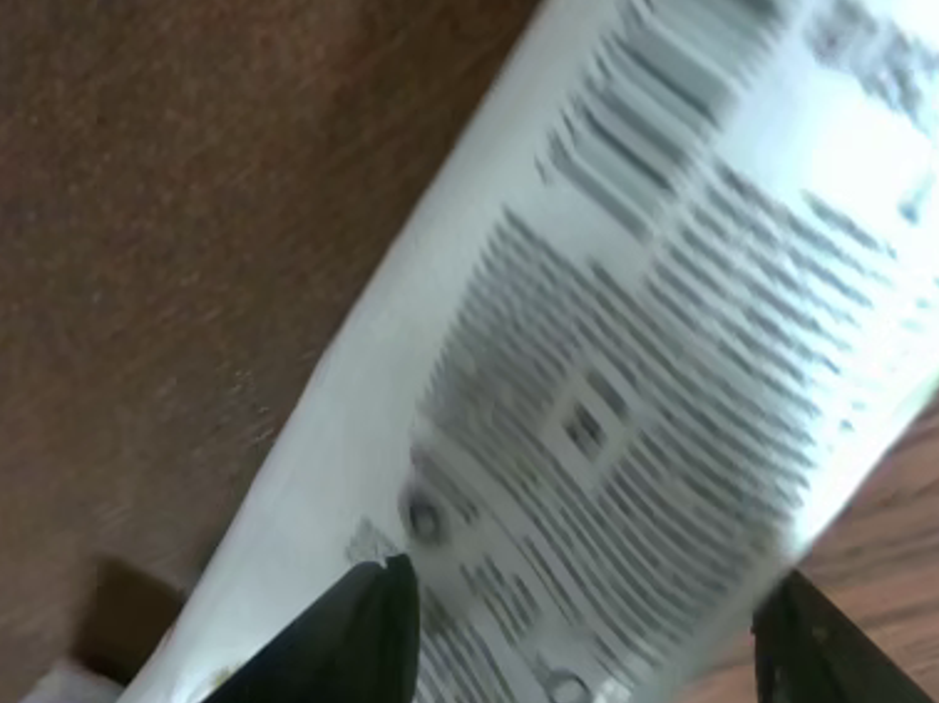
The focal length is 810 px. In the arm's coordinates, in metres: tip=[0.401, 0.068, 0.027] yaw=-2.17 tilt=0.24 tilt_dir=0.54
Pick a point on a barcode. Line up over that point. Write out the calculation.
Barcode: at (709, 6)
Spot straight below the gripper: (571, 592)
Error right in the picture ≈ 0.012 m
Error up in the picture ≈ 0.068 m
Picture right, in the arm's axes = (cos(yaw), sin(yaw)) = (cos(-2.17), sin(-2.17)) = (-0.564, -0.826)
Picture up, in the arm's axes = (-sin(yaw), cos(yaw)) = (0.826, -0.564)
Move = error right * picture right + error up * picture up = 0.012 * (-0.564, -0.826) + 0.068 * (0.826, -0.564) = (0.049, -0.048) m
Goal = tip + move = (0.401, 0.068) + (0.049, -0.048) = (0.450, 0.020) m
Length of the move = sqrt(0.049^2 + (-0.048)^2) = 0.069 m
Lined up before the move (within 0.02 m)? 0.069 >= 0.02, so no
